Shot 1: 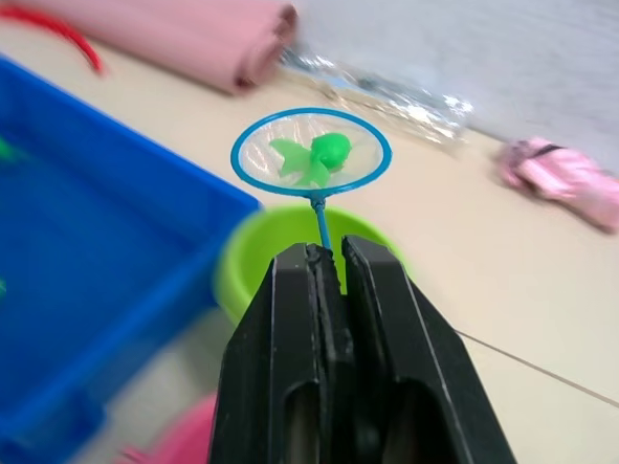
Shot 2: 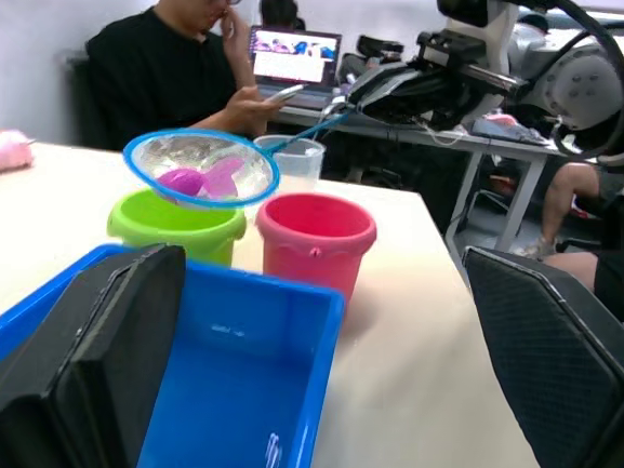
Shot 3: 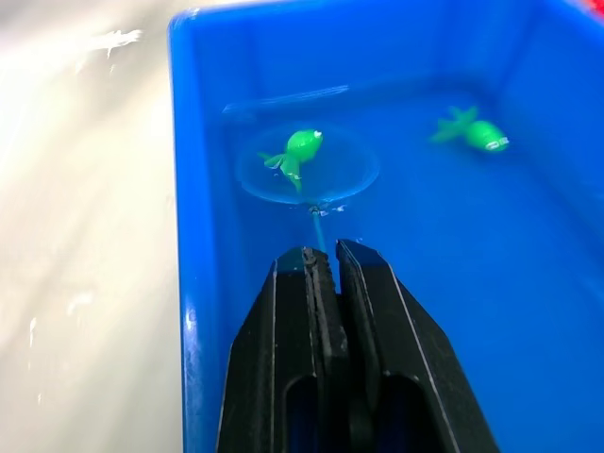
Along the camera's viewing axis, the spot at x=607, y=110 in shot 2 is 32.9 centimetres out.
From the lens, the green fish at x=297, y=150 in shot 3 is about 18.7 centimetres away.
